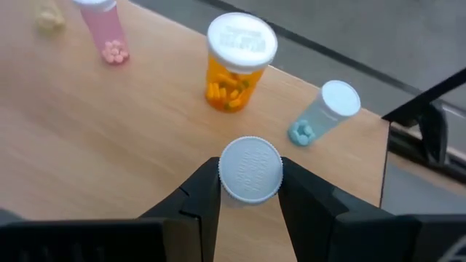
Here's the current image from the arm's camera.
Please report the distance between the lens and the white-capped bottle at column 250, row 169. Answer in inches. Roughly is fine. Roughly 4 in
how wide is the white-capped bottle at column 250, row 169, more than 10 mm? Yes
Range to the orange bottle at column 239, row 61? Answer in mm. Roughly 139 mm
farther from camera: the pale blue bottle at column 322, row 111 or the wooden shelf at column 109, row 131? The wooden shelf
